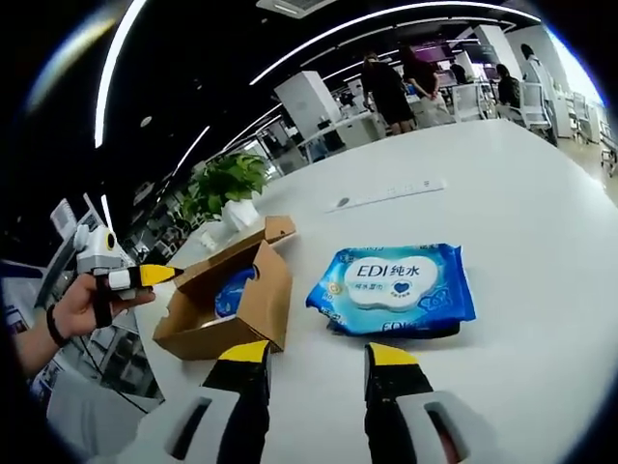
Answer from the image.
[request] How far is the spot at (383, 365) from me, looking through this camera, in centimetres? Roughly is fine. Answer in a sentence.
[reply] The z-distance from the camera to the spot at (383, 365) is 8 centimetres.
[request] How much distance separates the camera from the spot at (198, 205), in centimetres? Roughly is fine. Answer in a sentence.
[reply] The camera is separated from the spot at (198, 205) by 66 centimetres.
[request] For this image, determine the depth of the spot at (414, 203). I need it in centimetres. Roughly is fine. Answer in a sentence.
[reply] The distance from the camera to the spot at (414, 203) is 35 centimetres.
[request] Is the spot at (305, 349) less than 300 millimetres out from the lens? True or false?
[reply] true
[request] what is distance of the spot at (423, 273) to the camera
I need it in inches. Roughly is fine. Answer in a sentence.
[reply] The spot at (423, 273) appears at a camera distance of 8 inches.
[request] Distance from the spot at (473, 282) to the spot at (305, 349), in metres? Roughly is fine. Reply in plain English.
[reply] Straight-line distance, the spot at (305, 349) to the spot at (473, 282): 0.22 metres.
